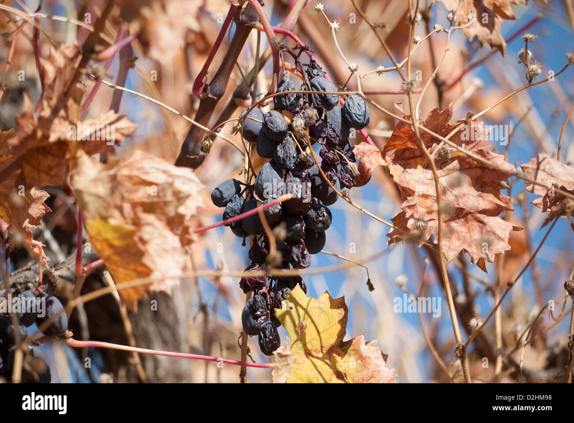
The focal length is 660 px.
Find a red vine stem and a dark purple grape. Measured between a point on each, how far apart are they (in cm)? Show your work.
Red vine stem: at (156, 352), depth ≈ 30.8 cm
Dark purple grape: at (322, 187), depth ≈ 31.3 cm
Offset in the image plane ≈ 10.9 cm
Depth offset = 31.3 - 30.8 = 0.5 cm
Straight-line distance = sqrt(offset in the image plane^2 + depth offset^2) = sqrt(10.9^2 + 0.5^2) = 10.9 cm
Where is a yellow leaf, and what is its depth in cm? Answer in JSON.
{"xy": [327, 344], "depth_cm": 32.0}
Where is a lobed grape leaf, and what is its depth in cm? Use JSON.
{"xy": [139, 218], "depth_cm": 27.5}
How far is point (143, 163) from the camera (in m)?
0.28
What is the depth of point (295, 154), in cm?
30.2
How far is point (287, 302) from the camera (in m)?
0.31
